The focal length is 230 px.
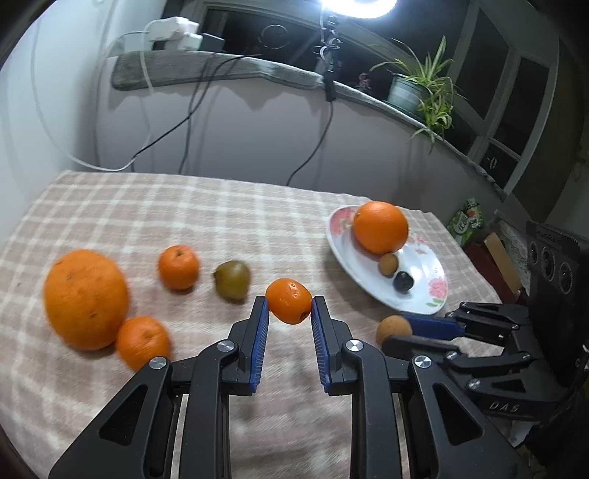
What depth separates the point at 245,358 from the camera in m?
0.074

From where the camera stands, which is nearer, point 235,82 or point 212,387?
point 212,387

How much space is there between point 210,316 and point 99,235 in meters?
0.155

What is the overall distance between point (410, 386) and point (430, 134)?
1.644 feet

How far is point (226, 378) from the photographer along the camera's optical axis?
67mm

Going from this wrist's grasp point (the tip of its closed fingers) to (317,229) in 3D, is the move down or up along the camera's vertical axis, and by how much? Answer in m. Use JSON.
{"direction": "up", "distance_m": 0.055}

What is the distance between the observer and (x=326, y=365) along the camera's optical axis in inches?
2.84

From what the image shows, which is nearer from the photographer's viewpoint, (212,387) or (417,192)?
(212,387)

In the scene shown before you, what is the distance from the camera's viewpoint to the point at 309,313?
0.404 ft

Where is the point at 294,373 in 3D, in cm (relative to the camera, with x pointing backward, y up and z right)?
(-15.0, -9.6, 0.3)

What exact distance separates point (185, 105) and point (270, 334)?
0.435 metres

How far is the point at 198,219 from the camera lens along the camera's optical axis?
9.60 inches

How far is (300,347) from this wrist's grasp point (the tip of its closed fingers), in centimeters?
6.1

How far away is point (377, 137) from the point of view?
1.593ft

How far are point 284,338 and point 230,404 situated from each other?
6.9 centimetres

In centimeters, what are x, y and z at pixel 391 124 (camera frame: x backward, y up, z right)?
(-46.1, 29.6, 25.0)

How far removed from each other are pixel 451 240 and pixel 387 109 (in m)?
0.339

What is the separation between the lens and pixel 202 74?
310mm

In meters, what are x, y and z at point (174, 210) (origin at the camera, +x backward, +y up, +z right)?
(-0.241, 0.041, -0.137)

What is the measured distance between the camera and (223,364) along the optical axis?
72 millimetres

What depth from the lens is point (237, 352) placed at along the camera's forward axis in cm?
7.7

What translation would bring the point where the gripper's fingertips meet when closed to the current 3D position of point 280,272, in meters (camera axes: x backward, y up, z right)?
(-0.095, 0.007, -0.009)

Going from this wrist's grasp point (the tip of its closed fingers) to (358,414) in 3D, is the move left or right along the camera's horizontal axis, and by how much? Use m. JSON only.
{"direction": "right", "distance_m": 0.020}

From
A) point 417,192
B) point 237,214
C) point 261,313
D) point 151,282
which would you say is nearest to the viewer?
point 261,313

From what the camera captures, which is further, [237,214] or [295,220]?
[295,220]

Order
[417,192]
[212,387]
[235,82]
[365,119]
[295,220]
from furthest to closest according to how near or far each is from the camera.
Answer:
[417,192] > [365,119] > [235,82] > [295,220] > [212,387]

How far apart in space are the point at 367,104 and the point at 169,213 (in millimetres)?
454
